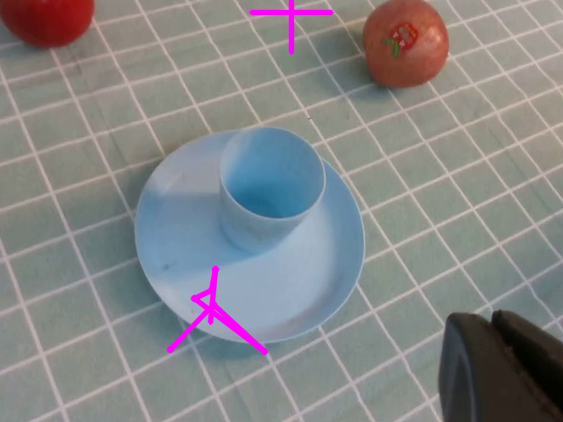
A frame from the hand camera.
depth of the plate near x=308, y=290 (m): 0.428
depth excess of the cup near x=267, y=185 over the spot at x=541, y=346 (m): 0.337
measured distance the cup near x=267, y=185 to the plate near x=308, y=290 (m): 0.091
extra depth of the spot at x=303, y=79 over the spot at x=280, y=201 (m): 0.091
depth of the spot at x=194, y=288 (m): 0.408
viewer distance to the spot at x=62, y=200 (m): 0.426
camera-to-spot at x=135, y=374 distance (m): 0.379
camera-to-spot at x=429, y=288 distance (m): 0.455
